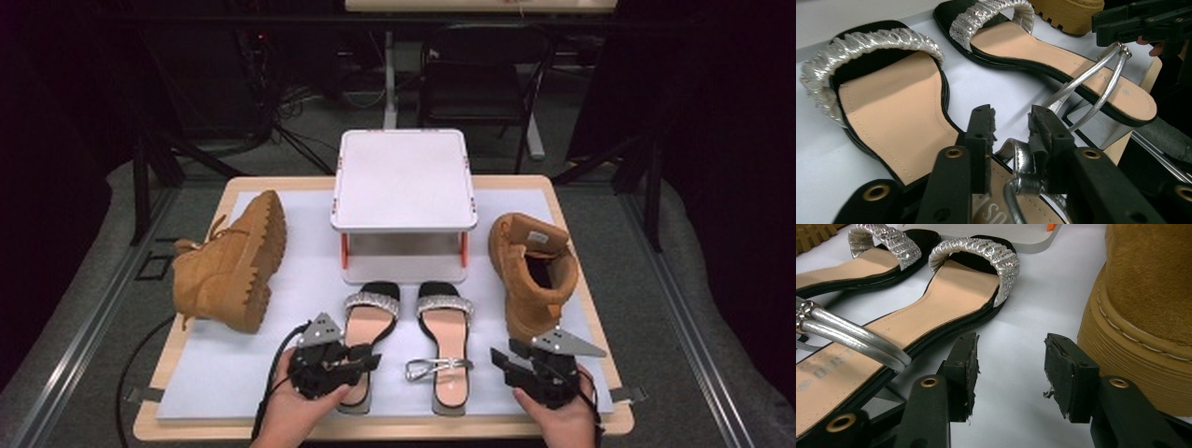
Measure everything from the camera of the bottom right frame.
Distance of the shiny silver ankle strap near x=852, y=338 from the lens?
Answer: 9.4cm
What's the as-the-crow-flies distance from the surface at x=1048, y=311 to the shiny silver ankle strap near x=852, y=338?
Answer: 14.2cm
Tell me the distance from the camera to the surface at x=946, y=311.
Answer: 16.0cm
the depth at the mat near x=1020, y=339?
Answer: 16.2cm
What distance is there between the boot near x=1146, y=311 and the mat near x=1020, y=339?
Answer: 8.8cm
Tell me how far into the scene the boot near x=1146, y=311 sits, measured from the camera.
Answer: 8.8cm
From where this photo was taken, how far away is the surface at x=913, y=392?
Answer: 6.4cm
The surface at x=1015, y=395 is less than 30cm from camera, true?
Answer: yes
